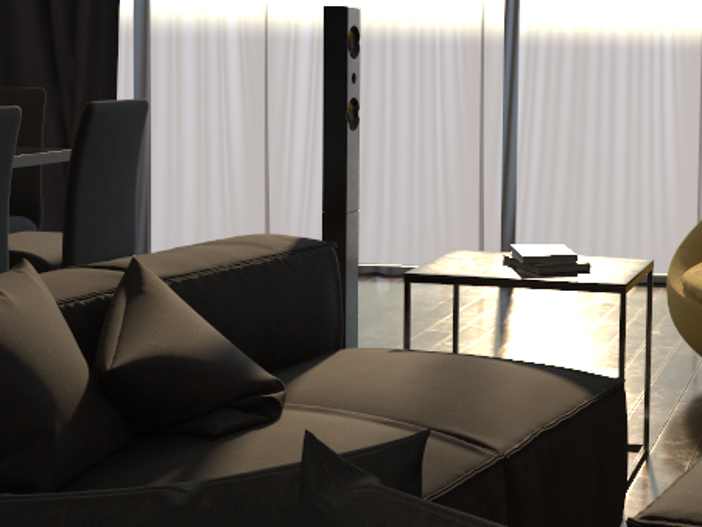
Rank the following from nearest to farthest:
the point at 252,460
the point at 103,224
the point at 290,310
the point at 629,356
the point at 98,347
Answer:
the point at 252,460, the point at 98,347, the point at 290,310, the point at 103,224, the point at 629,356

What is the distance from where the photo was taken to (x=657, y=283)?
6770 millimetres

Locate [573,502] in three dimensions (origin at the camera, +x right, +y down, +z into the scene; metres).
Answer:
(0.46, 0.51, 2.90)

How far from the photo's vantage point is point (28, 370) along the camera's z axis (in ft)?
7.93

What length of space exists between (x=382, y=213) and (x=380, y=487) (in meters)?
5.87

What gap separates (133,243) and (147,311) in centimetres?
220

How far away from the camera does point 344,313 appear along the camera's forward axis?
400 centimetres

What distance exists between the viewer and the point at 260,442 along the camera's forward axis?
2.56 metres

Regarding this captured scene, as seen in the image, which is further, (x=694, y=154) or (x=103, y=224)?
(x=694, y=154)

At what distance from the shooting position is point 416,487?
4.46 ft

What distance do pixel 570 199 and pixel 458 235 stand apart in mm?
595

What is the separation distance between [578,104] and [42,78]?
2664 mm

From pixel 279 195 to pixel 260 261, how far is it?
3.85 meters

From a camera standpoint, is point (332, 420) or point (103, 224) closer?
point (332, 420)

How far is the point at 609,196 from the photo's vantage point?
21.9ft

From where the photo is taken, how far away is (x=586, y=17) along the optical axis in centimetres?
661

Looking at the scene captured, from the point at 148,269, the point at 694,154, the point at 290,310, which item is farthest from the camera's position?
the point at 694,154

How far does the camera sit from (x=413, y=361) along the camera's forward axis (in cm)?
320

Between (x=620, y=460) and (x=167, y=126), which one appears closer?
(x=620, y=460)

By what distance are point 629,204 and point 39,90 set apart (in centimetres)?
277

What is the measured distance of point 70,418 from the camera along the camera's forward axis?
8.00 feet

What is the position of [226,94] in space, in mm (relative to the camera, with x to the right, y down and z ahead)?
(-610, -855, 7134)

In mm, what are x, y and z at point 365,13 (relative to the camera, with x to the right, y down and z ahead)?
(63, -1249, 6927)
